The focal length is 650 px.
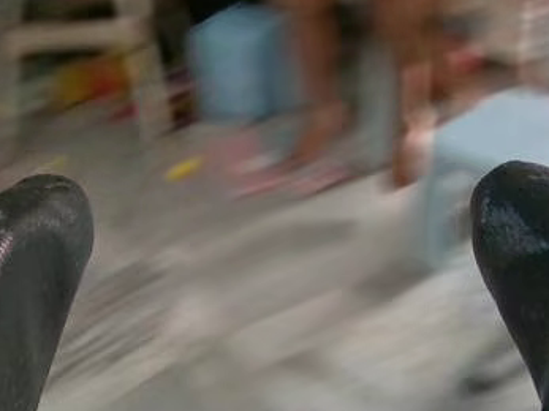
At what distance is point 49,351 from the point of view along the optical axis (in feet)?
0.29

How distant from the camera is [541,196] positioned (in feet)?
0.27

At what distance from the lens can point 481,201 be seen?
3.77 inches

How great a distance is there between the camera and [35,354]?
0.256 ft

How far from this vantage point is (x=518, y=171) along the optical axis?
0.09 meters

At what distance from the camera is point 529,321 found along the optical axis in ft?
0.28

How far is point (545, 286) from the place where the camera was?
0.08 m

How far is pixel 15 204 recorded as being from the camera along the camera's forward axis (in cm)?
8.5
